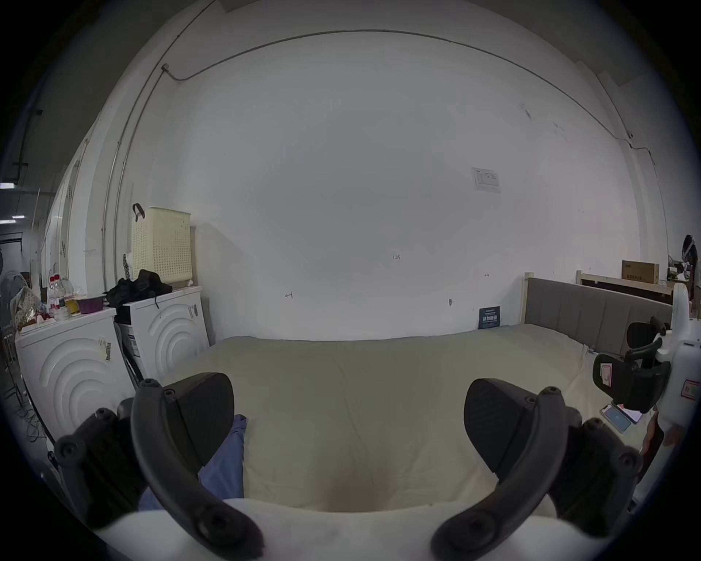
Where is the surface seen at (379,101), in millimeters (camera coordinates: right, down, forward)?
(193, -1213, 1045)

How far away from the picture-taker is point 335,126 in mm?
1081

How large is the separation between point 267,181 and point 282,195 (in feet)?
0.493

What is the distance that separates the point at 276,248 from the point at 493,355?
1296mm

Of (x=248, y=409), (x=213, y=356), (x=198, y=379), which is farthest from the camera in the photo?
(x=213, y=356)

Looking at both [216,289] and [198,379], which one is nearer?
[198,379]

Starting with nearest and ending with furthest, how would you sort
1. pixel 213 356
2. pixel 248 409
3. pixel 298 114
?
pixel 248 409
pixel 213 356
pixel 298 114

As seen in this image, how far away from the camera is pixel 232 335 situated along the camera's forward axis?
1.257 m

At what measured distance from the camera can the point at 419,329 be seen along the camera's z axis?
1204mm

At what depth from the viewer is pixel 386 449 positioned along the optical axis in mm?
395

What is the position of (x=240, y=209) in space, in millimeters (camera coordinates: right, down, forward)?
(-711, -466, 1164)

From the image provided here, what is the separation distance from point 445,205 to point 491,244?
0.405m

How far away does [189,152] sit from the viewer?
111.7 centimetres

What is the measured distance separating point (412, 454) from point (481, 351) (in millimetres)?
686

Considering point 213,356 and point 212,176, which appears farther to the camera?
point 212,176

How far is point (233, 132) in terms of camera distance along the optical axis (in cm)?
109.4

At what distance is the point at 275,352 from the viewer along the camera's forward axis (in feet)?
3.273

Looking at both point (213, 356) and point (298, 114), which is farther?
point (298, 114)

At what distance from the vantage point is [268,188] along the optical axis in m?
1.144

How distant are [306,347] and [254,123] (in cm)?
154.4

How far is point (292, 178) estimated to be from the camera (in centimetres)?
113.3

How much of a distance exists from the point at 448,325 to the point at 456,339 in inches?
6.29

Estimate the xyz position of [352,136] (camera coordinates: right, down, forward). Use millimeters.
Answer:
(10, -899, 1088)
